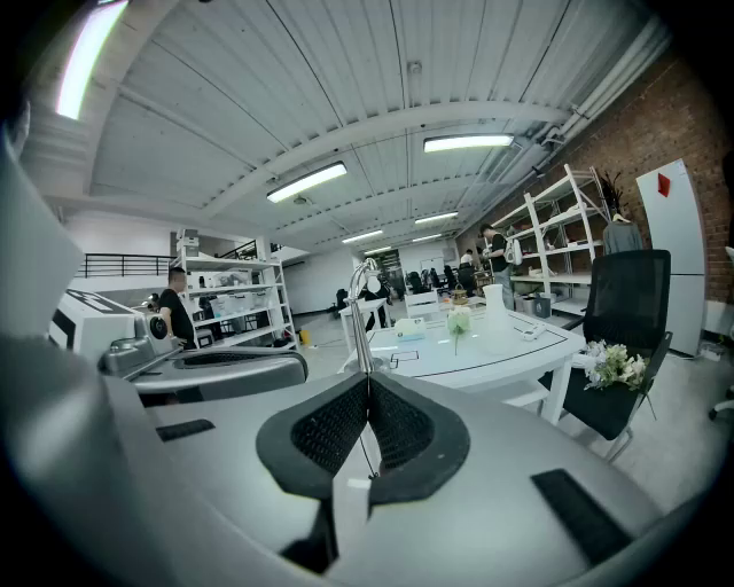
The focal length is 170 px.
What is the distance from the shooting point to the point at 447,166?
2671 millimetres

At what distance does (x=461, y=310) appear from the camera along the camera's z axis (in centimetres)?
67.8

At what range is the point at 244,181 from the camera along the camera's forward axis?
1887 mm

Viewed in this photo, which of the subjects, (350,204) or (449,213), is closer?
(350,204)

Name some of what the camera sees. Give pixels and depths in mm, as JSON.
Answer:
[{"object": "white vase", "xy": [494, 302], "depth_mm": 430}]

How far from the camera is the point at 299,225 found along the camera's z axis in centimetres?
393.0

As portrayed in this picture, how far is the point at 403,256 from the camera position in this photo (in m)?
5.326

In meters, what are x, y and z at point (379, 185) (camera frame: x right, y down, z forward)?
(0.182, -2.004, 3.098)

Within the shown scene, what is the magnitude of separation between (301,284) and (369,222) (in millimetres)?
2849

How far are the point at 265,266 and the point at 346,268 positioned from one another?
7.941 feet

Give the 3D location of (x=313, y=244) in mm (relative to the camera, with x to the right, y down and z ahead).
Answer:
(-1695, -1295, 5018)

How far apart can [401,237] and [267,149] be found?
13.855 feet

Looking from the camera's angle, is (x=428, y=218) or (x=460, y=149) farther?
(x=428, y=218)

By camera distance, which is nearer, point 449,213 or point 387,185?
point 387,185

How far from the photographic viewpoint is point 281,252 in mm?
5130

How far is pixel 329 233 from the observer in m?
4.953

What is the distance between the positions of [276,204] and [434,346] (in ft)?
11.553

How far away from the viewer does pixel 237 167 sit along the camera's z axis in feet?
5.443
